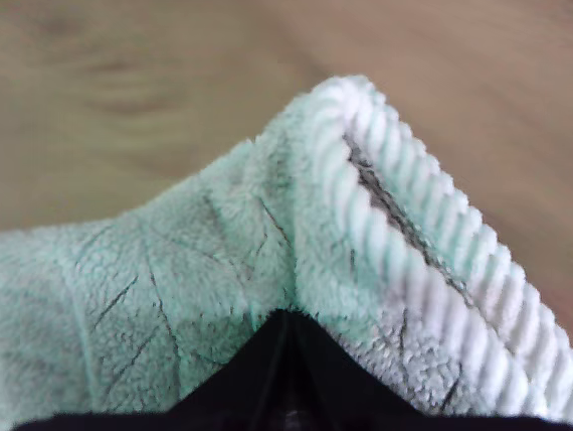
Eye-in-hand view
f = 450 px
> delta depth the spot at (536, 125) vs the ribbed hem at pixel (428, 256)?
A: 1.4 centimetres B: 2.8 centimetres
B
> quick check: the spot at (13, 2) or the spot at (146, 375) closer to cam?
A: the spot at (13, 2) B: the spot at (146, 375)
B
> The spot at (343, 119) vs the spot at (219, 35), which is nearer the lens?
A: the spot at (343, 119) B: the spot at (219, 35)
A
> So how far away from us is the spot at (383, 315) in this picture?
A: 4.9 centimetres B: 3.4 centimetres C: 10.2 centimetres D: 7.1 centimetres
C
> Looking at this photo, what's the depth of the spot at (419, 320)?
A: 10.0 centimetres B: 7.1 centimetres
A
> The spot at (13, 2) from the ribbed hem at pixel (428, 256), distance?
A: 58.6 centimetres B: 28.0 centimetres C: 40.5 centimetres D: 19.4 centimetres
D
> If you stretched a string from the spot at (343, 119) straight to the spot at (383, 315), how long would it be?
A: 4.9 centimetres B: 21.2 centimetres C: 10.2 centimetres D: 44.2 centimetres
A
